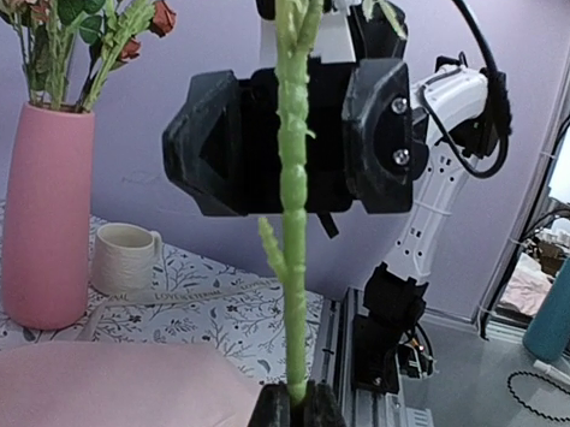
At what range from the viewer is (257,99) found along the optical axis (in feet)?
0.610

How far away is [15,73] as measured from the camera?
0.660 m

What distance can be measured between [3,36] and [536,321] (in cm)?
118.1

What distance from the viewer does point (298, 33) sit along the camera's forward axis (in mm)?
82

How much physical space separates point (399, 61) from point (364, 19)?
3.75 inches

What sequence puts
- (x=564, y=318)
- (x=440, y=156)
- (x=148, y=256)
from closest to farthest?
1. (x=440, y=156)
2. (x=148, y=256)
3. (x=564, y=318)

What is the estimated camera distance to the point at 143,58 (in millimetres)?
771

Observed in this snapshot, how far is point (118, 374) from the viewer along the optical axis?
42.4 centimetres

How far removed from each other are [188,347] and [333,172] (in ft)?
1.356

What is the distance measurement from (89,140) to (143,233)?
233 mm

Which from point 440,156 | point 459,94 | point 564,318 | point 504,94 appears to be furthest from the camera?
point 564,318

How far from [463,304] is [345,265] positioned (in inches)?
10.56

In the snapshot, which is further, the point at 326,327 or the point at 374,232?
the point at 374,232

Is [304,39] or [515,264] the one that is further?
[515,264]

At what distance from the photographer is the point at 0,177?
2.349ft

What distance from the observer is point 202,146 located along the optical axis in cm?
13.4

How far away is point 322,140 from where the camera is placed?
188 millimetres

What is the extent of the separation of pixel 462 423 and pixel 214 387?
33.7cm

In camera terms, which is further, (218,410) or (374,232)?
(374,232)

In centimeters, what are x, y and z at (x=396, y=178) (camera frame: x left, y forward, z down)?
(-4.4, 15.8, -1.4)

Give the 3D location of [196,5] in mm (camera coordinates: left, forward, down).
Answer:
(177, 724, -408)

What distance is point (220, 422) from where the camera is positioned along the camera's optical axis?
0.403 m

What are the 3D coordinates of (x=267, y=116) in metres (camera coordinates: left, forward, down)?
(0.008, 0.189, -0.046)
